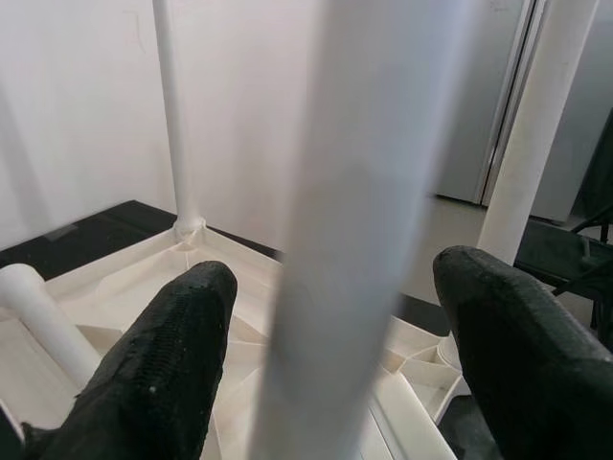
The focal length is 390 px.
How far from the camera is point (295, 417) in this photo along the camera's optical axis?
9.0cm

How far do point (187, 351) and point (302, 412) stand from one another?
0.036 meters

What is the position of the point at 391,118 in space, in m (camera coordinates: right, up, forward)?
(0.015, 0.021, 0.072)

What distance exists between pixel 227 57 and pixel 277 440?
82.3cm

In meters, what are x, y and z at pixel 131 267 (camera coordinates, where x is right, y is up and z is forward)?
(-0.228, -0.048, 0.503)

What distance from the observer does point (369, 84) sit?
7.3 cm

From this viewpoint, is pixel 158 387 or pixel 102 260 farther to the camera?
pixel 102 260

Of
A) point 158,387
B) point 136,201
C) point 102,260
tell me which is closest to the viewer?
point 158,387

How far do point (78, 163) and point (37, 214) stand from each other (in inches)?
3.82

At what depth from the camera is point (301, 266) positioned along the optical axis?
0.086 m

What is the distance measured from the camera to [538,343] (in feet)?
0.201

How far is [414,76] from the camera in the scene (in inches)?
2.78

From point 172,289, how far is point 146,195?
0.727 metres

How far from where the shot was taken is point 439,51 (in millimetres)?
70

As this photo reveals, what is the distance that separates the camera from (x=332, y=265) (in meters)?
0.080

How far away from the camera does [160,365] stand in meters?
0.062

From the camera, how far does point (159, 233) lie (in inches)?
23.74

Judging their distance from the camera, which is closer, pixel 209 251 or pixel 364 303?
pixel 364 303

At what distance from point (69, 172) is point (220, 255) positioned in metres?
0.289

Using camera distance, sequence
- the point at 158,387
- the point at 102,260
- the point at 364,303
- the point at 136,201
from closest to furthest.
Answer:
the point at 158,387, the point at 364,303, the point at 102,260, the point at 136,201

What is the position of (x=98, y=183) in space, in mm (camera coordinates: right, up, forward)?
(-354, 80, 655)

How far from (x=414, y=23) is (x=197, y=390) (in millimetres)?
75
